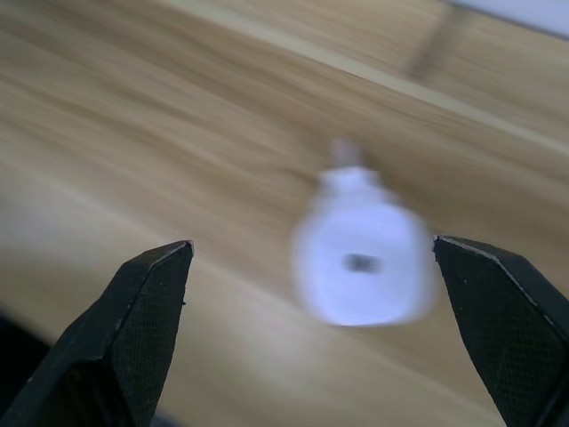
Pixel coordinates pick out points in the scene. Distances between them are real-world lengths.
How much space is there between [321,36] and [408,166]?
0.279 feet

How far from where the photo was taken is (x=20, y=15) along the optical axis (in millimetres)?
224

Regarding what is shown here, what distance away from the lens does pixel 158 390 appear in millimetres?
75

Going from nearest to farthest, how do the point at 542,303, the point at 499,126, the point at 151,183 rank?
the point at 542,303
the point at 499,126
the point at 151,183

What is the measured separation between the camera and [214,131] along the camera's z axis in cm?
20.1

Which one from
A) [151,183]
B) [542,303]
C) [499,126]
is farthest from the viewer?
[151,183]

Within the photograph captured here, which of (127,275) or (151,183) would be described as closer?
(127,275)

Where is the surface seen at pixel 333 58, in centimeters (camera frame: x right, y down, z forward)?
(2.6, -8.5, 18.8)

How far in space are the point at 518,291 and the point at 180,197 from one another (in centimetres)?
17.7

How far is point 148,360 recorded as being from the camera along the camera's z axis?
7.1cm

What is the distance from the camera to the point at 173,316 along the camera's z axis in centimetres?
8.7

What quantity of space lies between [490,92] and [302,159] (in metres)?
0.100

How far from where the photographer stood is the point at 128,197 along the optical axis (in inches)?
8.35

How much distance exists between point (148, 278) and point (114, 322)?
0.013 metres

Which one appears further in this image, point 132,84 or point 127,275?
point 132,84

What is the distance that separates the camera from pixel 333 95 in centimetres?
18.9

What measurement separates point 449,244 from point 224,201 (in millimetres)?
133

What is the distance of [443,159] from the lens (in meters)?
0.178

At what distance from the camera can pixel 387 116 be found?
0.603ft

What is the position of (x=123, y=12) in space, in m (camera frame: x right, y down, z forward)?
(-0.099, -0.123, 0.210)

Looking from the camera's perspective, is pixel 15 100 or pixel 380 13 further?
pixel 15 100

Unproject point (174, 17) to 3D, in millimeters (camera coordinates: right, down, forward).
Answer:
(-66, -117, 204)

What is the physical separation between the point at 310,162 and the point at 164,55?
109mm
